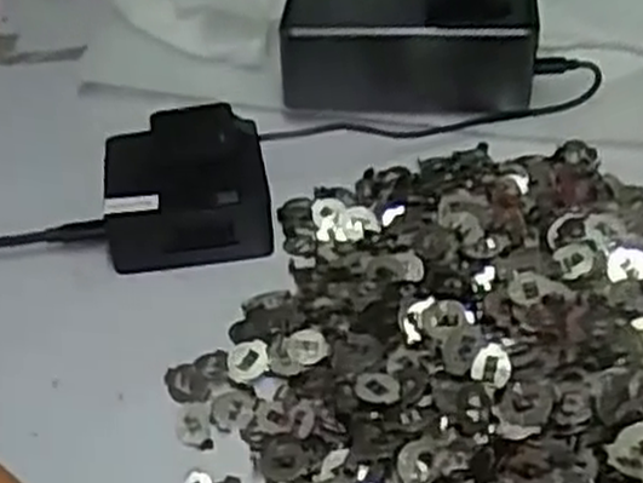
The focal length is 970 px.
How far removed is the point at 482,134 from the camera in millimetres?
521

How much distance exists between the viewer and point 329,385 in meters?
0.39

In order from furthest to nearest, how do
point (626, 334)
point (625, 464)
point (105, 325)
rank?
point (105, 325) → point (626, 334) → point (625, 464)

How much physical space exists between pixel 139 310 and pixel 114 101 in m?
0.17

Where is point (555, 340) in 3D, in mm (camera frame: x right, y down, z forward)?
(87, 37, 371)

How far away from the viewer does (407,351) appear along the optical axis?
0.39 m

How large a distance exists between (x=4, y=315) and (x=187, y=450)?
0.13m

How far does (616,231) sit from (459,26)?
138mm

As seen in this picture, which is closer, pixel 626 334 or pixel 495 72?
pixel 626 334

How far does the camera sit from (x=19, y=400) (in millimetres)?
407

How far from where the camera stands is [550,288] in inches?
15.63

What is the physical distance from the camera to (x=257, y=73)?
556mm

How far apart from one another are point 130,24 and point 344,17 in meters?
0.15

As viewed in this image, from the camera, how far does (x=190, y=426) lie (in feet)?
1.25

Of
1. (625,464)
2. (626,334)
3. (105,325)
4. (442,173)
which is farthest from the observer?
(442,173)

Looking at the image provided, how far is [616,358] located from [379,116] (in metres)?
0.21

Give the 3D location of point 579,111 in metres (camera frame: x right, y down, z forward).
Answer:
(0.134, -0.067, 0.531)

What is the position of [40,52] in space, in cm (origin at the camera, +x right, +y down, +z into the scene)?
(-18.2, -12.3, 62.5)

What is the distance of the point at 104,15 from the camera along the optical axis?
61.1 cm

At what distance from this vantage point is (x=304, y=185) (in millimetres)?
495

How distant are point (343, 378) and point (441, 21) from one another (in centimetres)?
21.0

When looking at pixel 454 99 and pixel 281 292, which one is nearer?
pixel 281 292

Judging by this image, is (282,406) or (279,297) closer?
(282,406)
